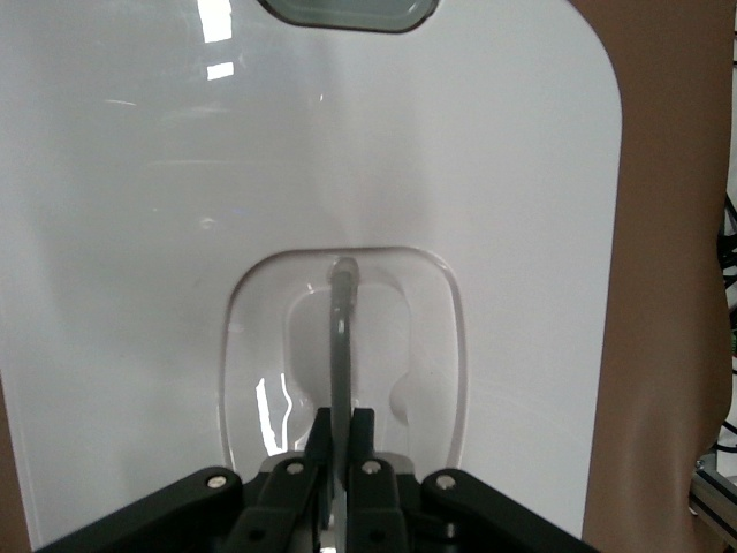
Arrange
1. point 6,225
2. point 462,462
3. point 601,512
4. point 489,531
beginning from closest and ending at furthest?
point 489,531, point 6,225, point 462,462, point 601,512

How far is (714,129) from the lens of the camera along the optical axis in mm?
448

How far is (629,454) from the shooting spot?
516mm

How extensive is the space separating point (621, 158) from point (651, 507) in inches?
16.25

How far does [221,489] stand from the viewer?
0.107 meters

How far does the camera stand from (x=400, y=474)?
0.408 feet

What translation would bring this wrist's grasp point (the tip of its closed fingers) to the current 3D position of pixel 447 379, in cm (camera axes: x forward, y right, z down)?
(19.6, 7.1, 1.7)

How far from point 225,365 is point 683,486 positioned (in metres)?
0.546

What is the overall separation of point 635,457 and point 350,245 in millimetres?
432

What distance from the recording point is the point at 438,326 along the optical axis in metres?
0.351

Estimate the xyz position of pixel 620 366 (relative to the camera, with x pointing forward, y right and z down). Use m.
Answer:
(0.493, 0.276, 0.095)

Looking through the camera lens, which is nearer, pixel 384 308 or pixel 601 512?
pixel 384 308

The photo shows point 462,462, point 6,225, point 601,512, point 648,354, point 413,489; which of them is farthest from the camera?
point 601,512

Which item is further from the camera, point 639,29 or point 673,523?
point 673,523

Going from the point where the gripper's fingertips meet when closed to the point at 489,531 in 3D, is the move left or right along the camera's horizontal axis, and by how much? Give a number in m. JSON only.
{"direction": "right", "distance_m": 0.035}

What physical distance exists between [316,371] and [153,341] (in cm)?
12.6

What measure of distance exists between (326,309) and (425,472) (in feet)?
0.563

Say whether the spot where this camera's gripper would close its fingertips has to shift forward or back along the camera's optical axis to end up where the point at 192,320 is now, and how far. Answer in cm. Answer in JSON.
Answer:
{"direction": "forward", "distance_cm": 16.5}

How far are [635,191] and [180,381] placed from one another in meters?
0.462

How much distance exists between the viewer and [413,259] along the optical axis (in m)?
0.352

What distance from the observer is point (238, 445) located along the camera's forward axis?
31.6 centimetres

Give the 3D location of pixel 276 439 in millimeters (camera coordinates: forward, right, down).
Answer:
(311, -66, 110)

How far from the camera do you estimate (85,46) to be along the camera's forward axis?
0.298m

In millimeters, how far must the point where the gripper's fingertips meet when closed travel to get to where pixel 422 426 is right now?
209

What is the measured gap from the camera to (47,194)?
1.001 feet

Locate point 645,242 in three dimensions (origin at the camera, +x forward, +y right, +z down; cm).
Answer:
(46.6, 28.7, -4.1)
